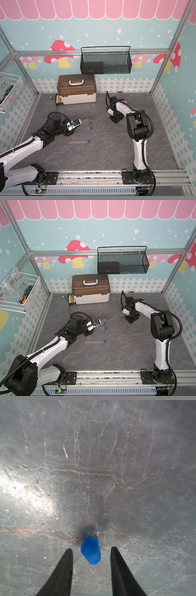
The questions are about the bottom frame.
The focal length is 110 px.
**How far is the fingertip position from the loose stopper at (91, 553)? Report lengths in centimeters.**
0.3

